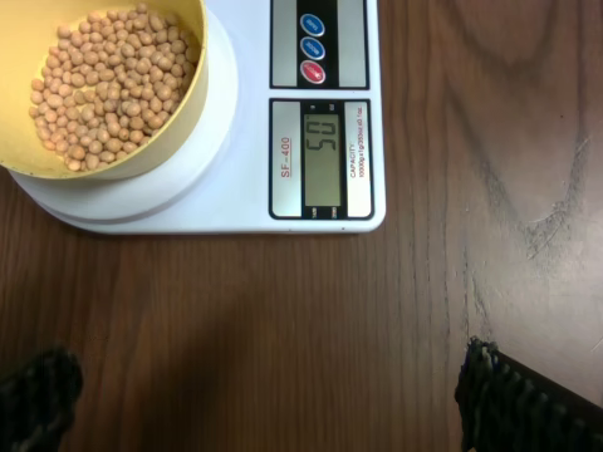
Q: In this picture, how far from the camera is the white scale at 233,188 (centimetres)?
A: Estimated at 21.5 centimetres.
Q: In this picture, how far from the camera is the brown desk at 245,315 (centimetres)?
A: Estimated at 22.0 centimetres.
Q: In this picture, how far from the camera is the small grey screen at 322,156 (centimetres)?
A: Estimated at 21.7 centimetres.
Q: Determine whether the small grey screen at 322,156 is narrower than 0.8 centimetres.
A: no
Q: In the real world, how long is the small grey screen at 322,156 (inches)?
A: I'd put the small grey screen at 322,156 at 2.0 inches.
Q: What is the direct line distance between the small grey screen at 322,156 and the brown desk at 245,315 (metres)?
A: Around 0.095 metres, point to point.
